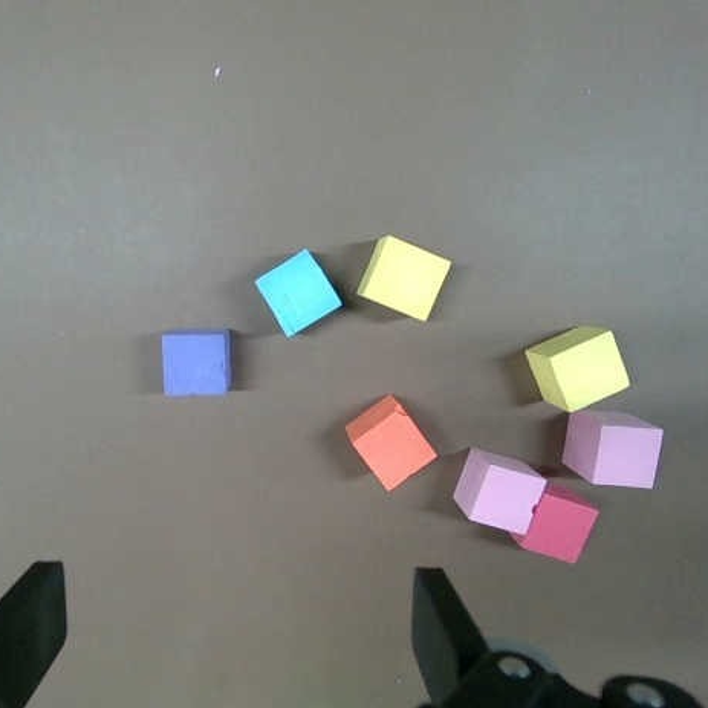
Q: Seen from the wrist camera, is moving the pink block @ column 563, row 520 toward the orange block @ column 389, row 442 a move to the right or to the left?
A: left
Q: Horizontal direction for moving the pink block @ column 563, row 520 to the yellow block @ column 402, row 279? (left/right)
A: left
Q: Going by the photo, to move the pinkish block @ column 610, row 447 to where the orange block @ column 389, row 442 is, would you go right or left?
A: left
